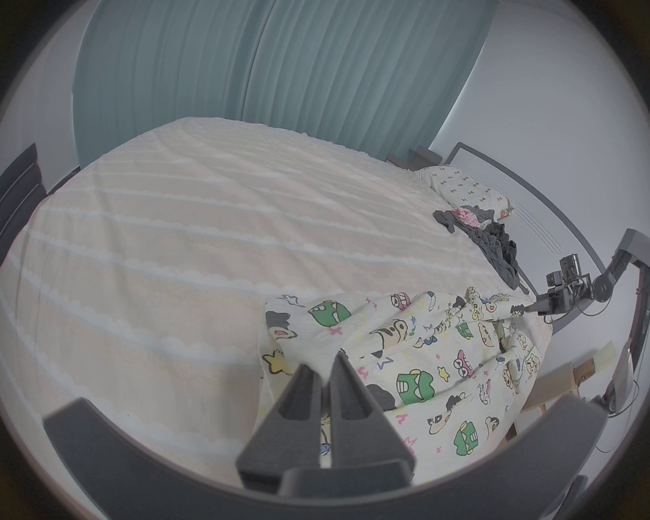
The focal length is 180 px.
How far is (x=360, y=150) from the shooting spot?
1376mm

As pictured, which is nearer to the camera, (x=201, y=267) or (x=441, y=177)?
(x=201, y=267)

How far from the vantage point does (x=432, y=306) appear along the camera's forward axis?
21.9 cm

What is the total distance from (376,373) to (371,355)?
24 millimetres

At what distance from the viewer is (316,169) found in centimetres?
51.3

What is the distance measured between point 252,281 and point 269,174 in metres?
0.307

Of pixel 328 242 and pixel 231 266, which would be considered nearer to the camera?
pixel 231 266

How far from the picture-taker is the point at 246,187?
317 millimetres

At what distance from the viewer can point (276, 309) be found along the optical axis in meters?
0.159

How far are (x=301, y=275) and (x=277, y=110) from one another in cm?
136.4

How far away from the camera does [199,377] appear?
11.0 cm

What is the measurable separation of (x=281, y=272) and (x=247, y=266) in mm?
42

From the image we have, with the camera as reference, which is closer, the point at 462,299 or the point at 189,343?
the point at 189,343

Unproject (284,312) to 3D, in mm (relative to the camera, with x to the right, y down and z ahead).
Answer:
(-35, 47, 154)

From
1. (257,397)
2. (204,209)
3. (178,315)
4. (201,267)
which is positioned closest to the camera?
(257,397)

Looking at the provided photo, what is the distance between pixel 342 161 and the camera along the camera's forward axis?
681 millimetres

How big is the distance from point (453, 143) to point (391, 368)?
1.877 meters

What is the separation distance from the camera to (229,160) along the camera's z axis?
1.253ft

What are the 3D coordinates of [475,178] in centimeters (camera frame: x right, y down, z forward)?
(115.4, -62.4, 100.0)

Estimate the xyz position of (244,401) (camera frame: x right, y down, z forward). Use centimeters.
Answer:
(-6.4, 11.5, 11.1)

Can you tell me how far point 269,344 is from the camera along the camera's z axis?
135mm

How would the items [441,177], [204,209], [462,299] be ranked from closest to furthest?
[204,209]
[462,299]
[441,177]

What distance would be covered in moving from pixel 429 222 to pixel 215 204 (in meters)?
0.611
